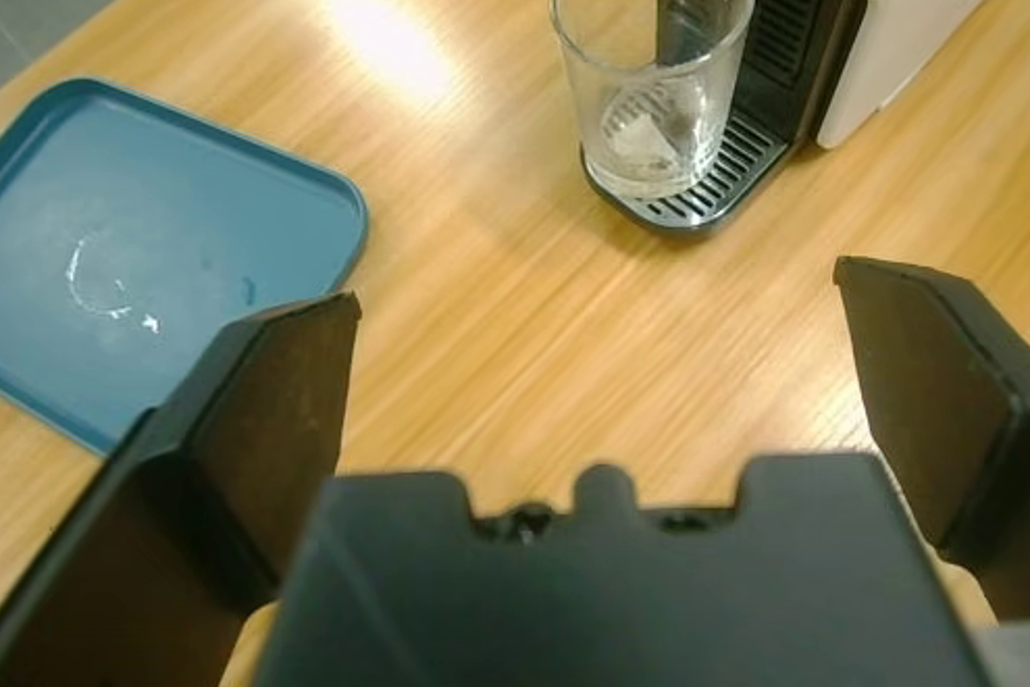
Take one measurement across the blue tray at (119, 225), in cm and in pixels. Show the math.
Actual size ~ 17.1 cm
Edge pixels: (35, 412), (214, 127)
Size in pixels = sqrt((214 - 35)**2 + (412 - 127)**2) = 337 px
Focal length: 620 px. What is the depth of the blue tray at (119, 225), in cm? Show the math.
Distance = focal length * actual size / size in pixels = 620 * 17.1 / 337 = 31.5 cm
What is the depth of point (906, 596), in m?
0.047
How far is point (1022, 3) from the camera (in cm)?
33.7
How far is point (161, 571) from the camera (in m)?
0.071
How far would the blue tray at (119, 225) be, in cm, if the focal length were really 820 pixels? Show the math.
Distance = focal length * actual size / size in pixels = 820 * 17.1 / 337 = 41.6 cm
